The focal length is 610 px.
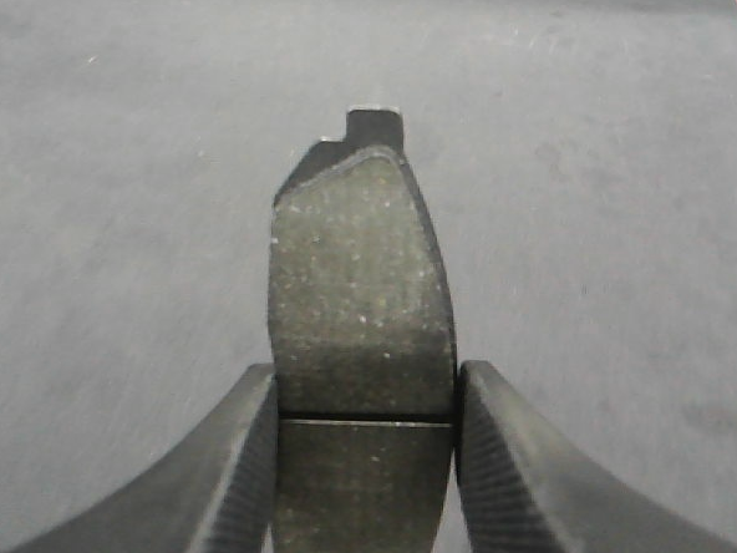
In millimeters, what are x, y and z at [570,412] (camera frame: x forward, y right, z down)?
(352, 114, 77)

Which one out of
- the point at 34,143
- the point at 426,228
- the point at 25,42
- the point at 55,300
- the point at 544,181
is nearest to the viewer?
the point at 426,228

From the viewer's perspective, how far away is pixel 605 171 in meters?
0.474

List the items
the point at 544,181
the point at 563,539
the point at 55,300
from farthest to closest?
the point at 544,181 > the point at 55,300 > the point at 563,539

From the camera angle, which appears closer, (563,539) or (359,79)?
(563,539)

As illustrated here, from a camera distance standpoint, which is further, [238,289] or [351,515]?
[238,289]

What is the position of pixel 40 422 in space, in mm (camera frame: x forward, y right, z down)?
(354, -185, 82)

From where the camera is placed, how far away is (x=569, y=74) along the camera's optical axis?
1.816ft

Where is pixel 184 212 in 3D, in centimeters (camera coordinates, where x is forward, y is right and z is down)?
(45.1, -13.4, -4.7)

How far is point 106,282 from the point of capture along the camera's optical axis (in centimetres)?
41.3

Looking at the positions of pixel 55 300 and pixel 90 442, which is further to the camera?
pixel 55 300

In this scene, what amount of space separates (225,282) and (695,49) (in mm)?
486

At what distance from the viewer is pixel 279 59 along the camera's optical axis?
1.881 feet

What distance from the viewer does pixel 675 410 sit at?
0.352 metres

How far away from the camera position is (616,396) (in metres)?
0.358

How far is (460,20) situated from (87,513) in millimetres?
620

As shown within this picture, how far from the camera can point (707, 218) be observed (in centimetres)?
44.2

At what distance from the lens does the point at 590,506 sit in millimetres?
74

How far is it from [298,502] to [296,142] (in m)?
0.405

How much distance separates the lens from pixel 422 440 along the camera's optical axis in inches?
4.86

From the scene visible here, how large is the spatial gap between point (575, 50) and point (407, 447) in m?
0.551

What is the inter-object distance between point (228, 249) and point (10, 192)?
0.599ft

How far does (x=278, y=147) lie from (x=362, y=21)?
0.675ft
